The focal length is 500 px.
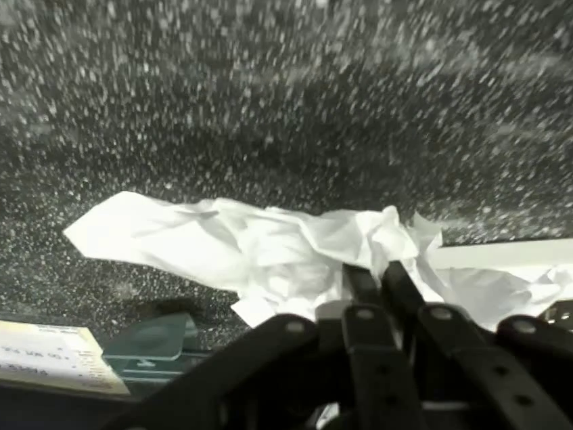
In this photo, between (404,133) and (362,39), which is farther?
(404,133)

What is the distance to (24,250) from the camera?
1.137 feet

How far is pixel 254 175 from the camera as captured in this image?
264 mm

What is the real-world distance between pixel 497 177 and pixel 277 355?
175 mm

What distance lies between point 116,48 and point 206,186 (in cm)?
8.5

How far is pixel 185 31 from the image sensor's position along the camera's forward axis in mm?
211

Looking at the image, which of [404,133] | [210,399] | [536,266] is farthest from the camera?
[536,266]

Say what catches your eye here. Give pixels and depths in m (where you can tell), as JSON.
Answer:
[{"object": "speckled countertop", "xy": [255, 113], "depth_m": 0.235}, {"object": "crumpled white paper scrap", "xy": [174, 241]}]

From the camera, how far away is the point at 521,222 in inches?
10.17

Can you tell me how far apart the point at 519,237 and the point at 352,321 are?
180mm

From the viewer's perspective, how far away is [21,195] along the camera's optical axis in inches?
11.97

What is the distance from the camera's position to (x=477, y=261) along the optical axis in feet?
0.880

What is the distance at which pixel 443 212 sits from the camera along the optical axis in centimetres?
26.2

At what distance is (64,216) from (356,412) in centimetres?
27.5

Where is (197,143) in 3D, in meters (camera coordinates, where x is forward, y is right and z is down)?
(0.254, -0.046, -0.037)

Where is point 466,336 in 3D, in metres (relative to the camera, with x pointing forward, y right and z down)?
(0.116, 0.042, 0.029)

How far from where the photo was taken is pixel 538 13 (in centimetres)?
18.4

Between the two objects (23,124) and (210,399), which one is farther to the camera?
(23,124)
